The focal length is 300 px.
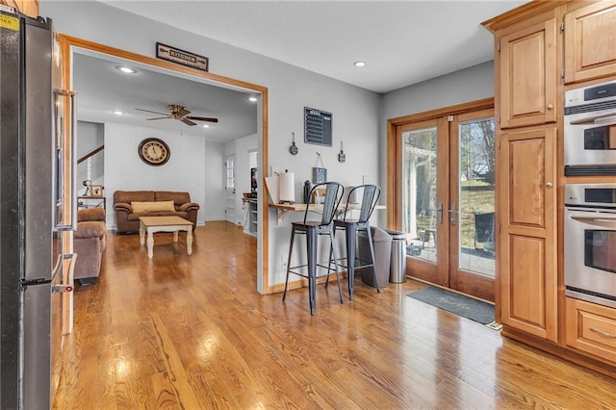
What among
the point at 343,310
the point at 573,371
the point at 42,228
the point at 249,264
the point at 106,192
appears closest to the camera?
the point at 42,228

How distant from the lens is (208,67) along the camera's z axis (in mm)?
2734

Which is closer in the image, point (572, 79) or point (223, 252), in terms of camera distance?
point (572, 79)

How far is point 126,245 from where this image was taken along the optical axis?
5707 millimetres

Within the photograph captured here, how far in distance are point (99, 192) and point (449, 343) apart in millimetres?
8096

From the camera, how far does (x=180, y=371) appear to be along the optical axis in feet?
6.11

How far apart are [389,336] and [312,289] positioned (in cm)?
79

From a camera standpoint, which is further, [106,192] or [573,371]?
[106,192]

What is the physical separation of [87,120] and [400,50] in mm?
7417

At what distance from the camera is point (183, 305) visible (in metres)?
2.89

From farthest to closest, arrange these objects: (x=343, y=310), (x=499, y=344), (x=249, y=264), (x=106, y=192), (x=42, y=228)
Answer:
(x=106, y=192), (x=249, y=264), (x=343, y=310), (x=499, y=344), (x=42, y=228)

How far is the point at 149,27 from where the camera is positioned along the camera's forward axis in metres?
2.44

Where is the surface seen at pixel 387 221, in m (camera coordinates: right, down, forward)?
(1.09, 0.23, 4.16)

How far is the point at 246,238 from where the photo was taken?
21.8ft

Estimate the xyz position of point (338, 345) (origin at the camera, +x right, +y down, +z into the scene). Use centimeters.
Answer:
(22, 102, 219)

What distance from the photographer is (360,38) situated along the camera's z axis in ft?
8.89

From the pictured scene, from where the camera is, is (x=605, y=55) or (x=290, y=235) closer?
(x=605, y=55)

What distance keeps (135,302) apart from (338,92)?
3235 mm

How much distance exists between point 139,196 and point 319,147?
5701 millimetres

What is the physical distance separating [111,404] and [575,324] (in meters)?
2.77

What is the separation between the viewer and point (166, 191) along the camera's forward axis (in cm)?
812

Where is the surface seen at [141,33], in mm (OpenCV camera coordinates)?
(-1325, -1364, 2400)

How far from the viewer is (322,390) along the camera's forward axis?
1.70 metres
